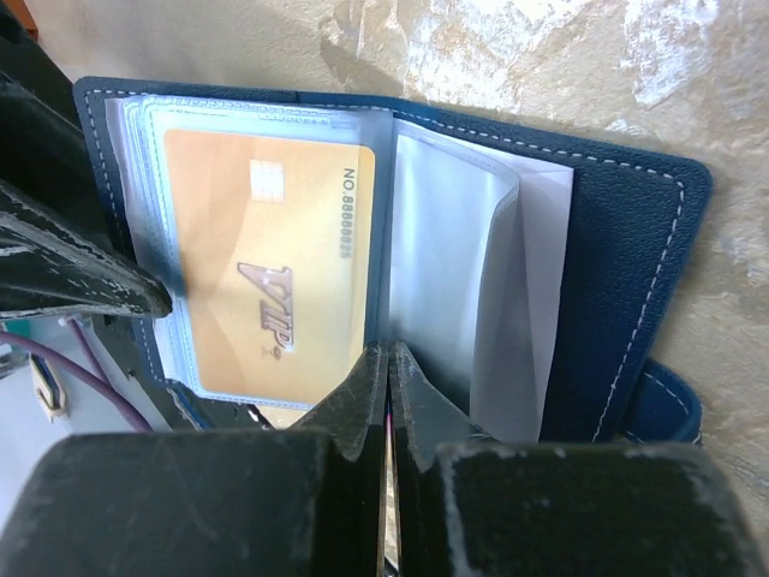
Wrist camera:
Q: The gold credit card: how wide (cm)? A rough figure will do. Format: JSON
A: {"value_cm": 5}
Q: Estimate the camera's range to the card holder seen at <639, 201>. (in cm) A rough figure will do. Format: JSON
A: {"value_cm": 9}
